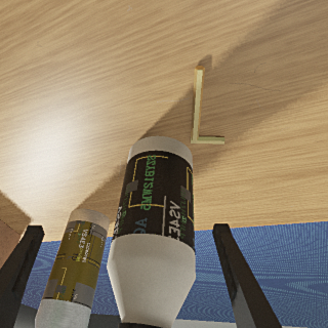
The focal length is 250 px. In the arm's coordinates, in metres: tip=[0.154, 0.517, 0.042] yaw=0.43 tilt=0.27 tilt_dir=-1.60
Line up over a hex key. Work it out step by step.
Hex key: pixel (197, 111)
Where the gripper would land: (143, 126)
Gap right in the image ≈ 0.037 m
Gap up in the image ≈ 0.023 m
Image right, in the arm's axes = (cos(yaw), sin(yaw)) = (cos(0.43), sin(0.43)) = (0.909, 0.417)
Image up, in the arm's axes = (-sin(yaw), cos(yaw)) = (-0.417, 0.909)
Move = gap right × image right + gap up × image up = 0.037 × (0.909, 0.417) + 0.023 × (-0.417, 0.909) = (0.024, 0.036) m
Target = tip + move = (0.154, 0.517) + (0.024, 0.036) = (0.178, 0.553) m
Length of the move = √(0.024² + 0.036²) = 0.043 m
Lined up before the move (within 0.02 m)? 0.043 ≥ 0.02, so no
